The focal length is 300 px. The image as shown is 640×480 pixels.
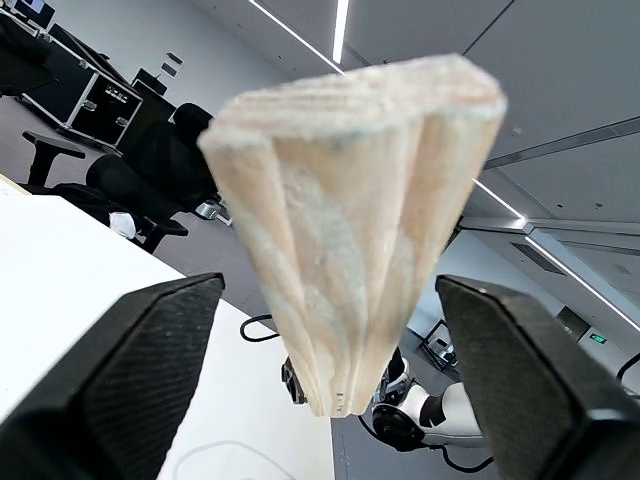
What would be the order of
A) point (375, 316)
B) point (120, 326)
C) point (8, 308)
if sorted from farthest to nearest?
point (8, 308)
point (375, 316)
point (120, 326)

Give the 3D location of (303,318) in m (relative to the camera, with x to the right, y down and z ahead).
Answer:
(-0.007, 0.017, 0.088)

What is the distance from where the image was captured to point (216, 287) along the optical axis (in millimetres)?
93

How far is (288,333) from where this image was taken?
3.70 inches

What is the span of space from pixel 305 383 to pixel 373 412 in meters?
0.319

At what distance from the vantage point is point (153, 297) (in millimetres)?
66

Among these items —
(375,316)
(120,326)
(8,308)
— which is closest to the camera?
(120,326)

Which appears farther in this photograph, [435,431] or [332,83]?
[435,431]

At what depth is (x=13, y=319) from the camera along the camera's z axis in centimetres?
33.3

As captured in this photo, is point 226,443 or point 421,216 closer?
point 421,216

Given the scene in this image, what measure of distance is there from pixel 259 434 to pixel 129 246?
1.538ft

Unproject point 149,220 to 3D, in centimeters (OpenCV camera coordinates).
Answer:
(-68.5, -15.8, 117.5)

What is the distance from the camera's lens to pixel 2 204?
19.14 inches

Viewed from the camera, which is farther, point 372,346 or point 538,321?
point 372,346

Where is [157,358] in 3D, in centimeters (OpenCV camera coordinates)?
(-3.5, 2.0, 6.2)

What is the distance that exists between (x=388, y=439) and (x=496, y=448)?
0.370 metres

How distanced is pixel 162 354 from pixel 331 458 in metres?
0.506

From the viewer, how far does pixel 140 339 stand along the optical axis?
0.057 m

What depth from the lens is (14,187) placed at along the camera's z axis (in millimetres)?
549

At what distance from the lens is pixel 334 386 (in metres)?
0.116

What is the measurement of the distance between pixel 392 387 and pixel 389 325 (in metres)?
0.332

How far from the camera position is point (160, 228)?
1176 millimetres

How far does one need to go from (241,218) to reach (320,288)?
0.027 meters
